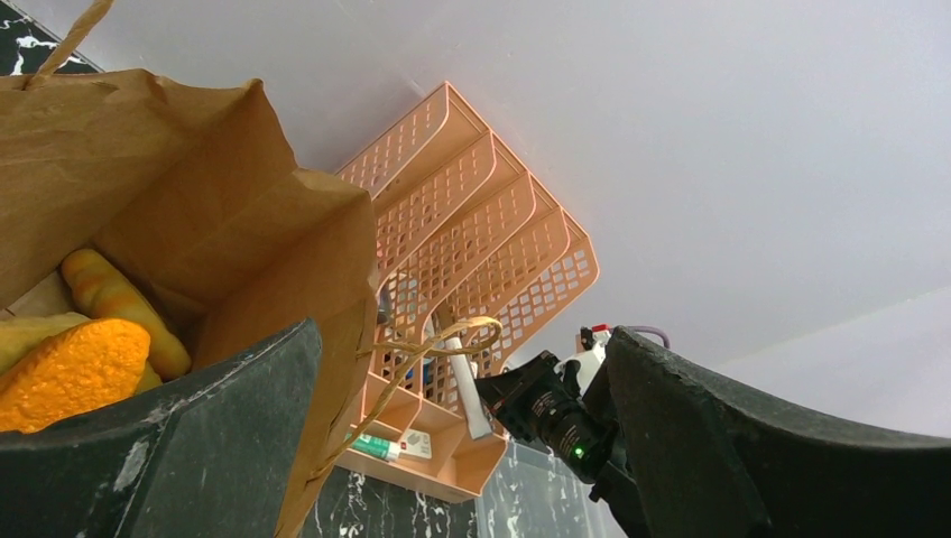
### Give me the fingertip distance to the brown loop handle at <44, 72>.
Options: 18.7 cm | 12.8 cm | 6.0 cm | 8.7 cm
18.7 cm

